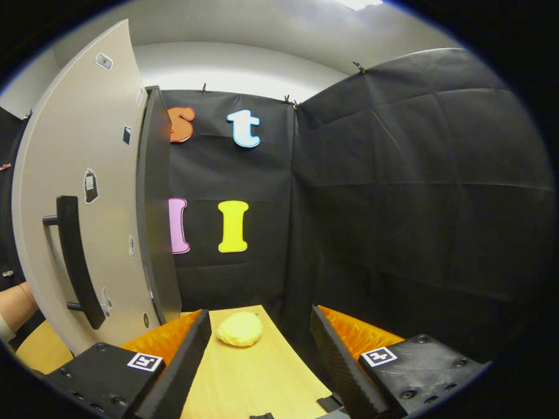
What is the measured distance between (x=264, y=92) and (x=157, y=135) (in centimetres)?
86.4

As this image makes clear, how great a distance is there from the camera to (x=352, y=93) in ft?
2.207

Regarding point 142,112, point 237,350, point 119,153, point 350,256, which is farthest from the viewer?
point 350,256

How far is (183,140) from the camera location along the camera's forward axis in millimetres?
817

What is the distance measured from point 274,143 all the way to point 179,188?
1.809 ft

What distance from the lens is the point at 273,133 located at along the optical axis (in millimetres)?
1024

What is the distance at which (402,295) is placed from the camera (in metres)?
0.499

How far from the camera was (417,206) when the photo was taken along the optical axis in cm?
49.4

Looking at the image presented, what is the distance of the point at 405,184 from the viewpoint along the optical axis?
0.529 meters

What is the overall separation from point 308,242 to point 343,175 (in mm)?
386

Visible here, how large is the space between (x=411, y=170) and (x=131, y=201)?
2.367ft

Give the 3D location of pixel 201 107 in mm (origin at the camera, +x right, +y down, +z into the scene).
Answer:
(-373, -594, 849)

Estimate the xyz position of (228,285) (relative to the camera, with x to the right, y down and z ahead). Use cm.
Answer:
(-25.6, 44.4, 95.6)

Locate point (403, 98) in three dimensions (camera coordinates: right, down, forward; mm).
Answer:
(421, -418, 481)

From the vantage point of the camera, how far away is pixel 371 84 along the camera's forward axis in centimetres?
57.9

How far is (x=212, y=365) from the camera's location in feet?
1.373

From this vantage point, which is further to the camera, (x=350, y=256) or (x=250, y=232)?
(x=250, y=232)

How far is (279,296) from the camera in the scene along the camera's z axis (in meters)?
1.078

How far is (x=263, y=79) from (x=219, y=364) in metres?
1.607

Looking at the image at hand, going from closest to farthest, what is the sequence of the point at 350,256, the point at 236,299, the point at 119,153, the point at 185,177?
1. the point at 119,153
2. the point at 350,256
3. the point at 185,177
4. the point at 236,299

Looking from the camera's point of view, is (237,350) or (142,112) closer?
(142,112)

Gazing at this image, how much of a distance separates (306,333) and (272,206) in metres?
0.780

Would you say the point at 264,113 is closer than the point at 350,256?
No
